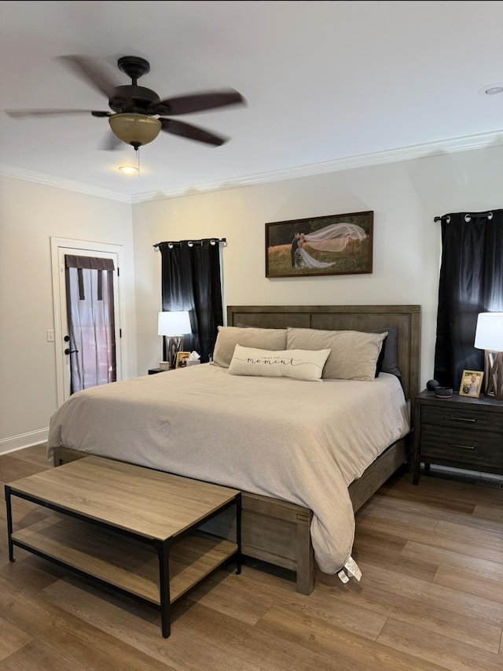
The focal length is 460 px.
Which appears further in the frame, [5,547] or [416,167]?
[416,167]

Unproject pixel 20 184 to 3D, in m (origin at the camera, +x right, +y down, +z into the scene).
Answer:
(-2.22, -1.44, 4.41)

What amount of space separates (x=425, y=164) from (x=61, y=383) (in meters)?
4.07

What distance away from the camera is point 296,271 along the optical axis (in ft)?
14.8

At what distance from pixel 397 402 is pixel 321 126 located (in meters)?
2.13

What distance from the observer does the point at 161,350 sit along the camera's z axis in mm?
5559

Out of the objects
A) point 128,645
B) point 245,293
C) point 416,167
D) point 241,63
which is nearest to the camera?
point 128,645

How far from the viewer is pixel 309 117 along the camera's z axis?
3.17 metres

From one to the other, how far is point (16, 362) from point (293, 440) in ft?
10.8

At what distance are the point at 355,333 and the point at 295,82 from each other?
6.32 ft

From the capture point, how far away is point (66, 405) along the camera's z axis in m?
3.24

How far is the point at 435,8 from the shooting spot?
6.46 ft

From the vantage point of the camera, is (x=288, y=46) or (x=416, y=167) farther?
(x=416, y=167)

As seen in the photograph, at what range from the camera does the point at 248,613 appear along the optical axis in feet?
6.97

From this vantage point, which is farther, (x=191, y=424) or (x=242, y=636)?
(x=191, y=424)

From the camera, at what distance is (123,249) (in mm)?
5551

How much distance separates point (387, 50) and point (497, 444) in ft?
8.56

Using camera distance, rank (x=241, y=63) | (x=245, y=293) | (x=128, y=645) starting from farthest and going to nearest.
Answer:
(x=245, y=293) → (x=241, y=63) → (x=128, y=645)

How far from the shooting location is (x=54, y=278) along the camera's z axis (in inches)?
186

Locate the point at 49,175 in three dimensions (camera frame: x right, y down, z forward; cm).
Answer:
(-201, -159, 459)

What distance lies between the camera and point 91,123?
3.20 meters

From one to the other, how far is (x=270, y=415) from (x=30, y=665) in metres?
1.47

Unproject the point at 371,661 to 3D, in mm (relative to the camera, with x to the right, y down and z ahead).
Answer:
(480, 1303, 1844)
